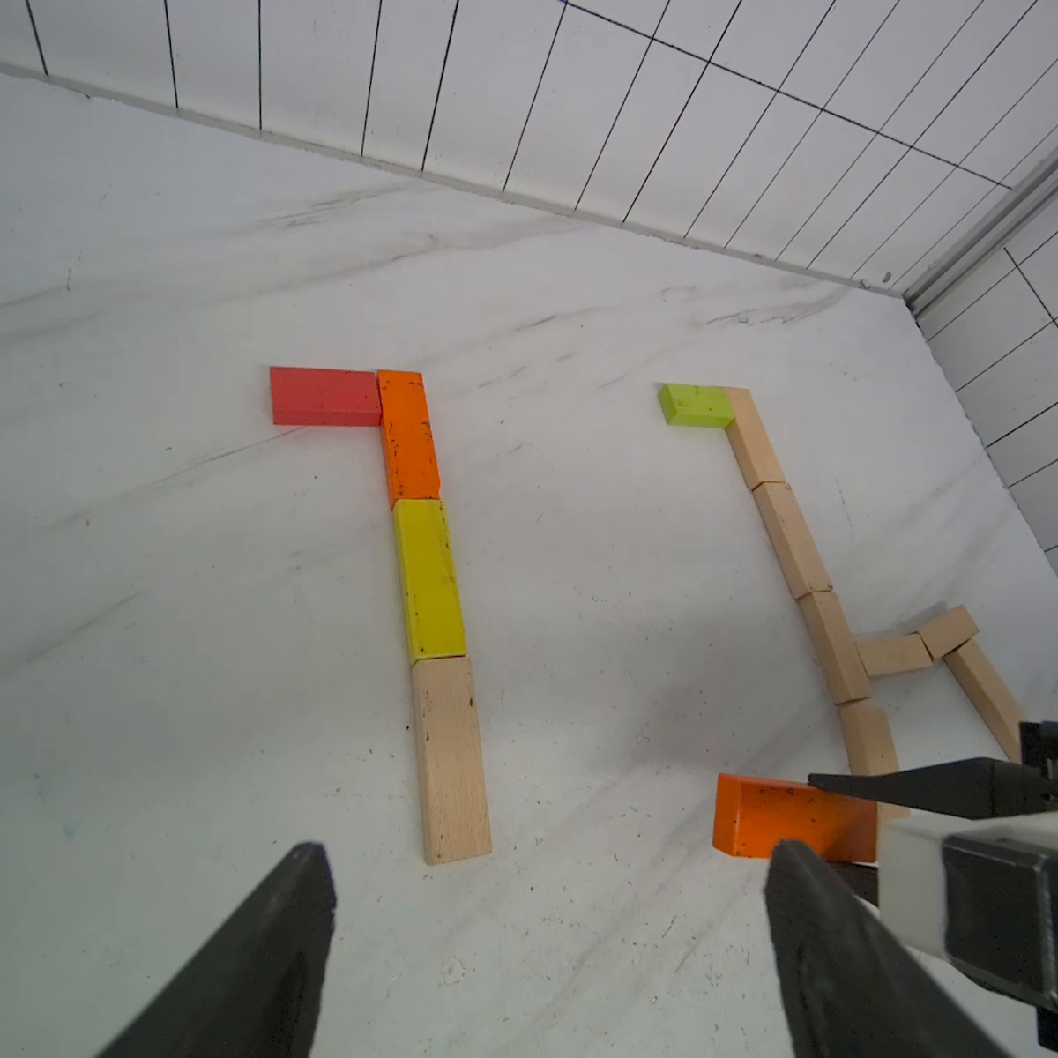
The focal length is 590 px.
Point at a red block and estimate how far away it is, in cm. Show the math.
Location: (316, 398)
Endpoints: (271, 396), (379, 397)
Size in pixels = √((379 - 271)² + (397 - 396)²) = 108 px
Actual size ≈ 6.0 cm
Depth = focal length × actual size / size in pixels = 590 × 6.0 / 108 = 32.8 cm
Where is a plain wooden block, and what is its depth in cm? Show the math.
Location: (445, 711)
Endpoints: (418, 763), (481, 757)
Size in pixels = √((481 - 418)² + (763 - 757)²) = 63 px
Actual size ≈ 3.1 cm
Depth = focal length × actual size / size in pixels = 590 × 3.1 / 63 = 29.0 cm
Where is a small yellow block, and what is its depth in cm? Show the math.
Location: (421, 516)
Endpoints: (421, 499), (439, 656)
Size in pixels = √((439 - 421)² + (656 - 499)²) = 158 px
Actual size ≈ 8.5 cm
Depth = focal length × actual size / size in pixels = 590 × 8.5 / 158 = 31.7 cm
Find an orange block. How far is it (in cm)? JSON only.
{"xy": [410, 450], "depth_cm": 35.4}
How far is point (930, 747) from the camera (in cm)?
43.9
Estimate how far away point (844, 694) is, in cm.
41.5
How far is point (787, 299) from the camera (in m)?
0.639
